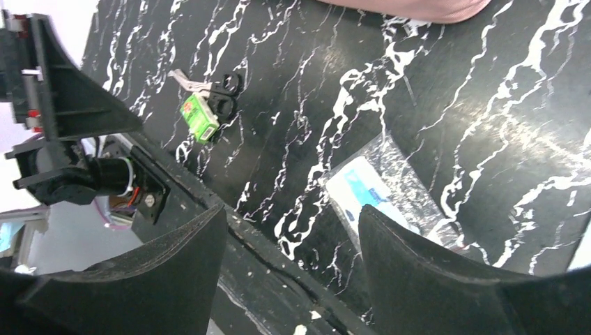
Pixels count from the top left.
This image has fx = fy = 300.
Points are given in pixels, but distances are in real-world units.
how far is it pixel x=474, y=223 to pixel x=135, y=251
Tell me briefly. Looks like 0.257 meters.
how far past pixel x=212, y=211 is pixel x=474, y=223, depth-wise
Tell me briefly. Around 0.124 meters deeper.
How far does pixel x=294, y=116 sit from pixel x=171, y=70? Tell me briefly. 0.235 meters or so.
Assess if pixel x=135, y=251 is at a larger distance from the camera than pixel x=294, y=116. no
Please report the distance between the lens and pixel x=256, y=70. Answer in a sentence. It's 0.375 meters away.
